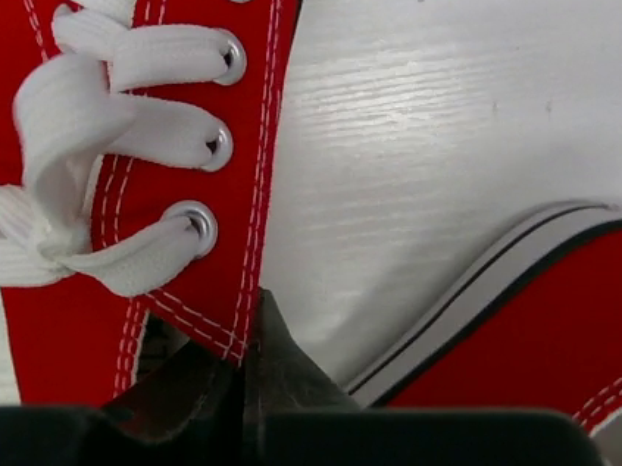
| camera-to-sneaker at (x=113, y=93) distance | 9.8 cm |
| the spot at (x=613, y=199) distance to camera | 17.9 cm |
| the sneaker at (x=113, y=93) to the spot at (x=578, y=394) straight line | 11.3 cm |
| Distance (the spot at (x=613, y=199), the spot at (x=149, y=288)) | 14.2 cm |
